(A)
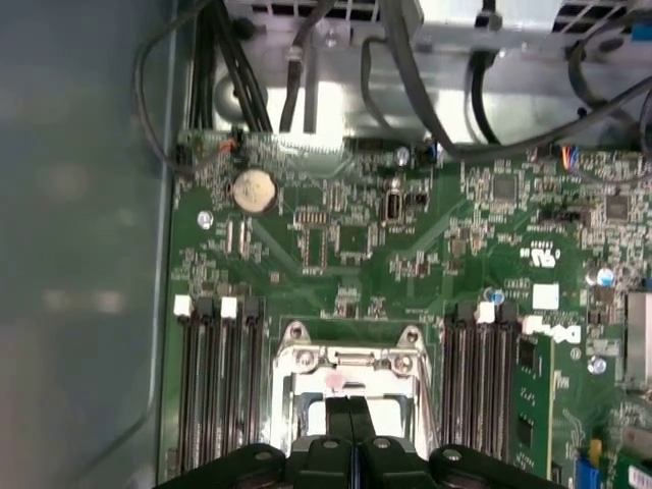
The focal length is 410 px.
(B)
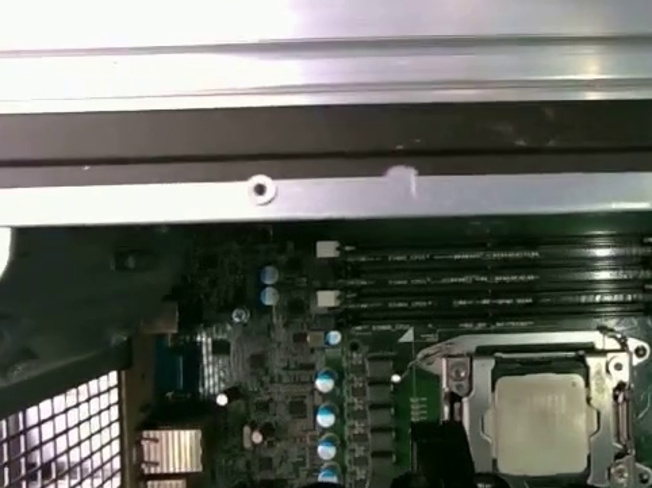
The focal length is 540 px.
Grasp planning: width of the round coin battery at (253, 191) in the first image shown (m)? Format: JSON {"answer_m": 0.021}
